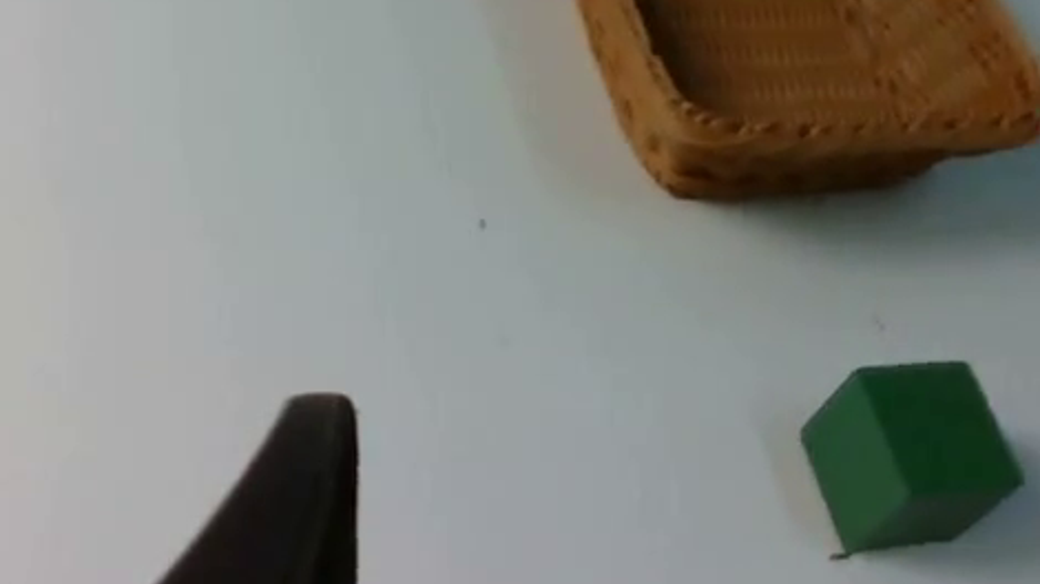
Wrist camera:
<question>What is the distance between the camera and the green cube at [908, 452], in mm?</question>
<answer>It's 483mm away.</answer>
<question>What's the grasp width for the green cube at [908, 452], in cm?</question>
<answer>That'd be about 6.8cm.</answer>
